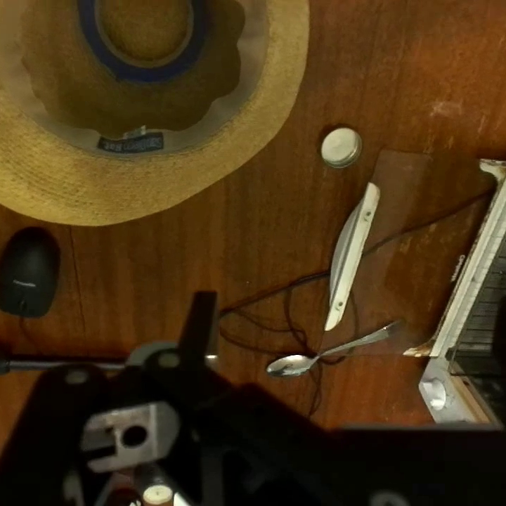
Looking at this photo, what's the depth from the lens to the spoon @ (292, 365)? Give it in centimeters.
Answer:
69.6cm from the camera.
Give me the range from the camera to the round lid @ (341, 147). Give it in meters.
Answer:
It's about 0.552m away.
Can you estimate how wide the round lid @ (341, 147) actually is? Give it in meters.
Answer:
Maybe 0.046m.
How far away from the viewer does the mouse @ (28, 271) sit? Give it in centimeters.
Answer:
About 54.1cm.
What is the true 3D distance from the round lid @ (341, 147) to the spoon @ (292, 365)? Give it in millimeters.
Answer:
That's roughly 303mm.
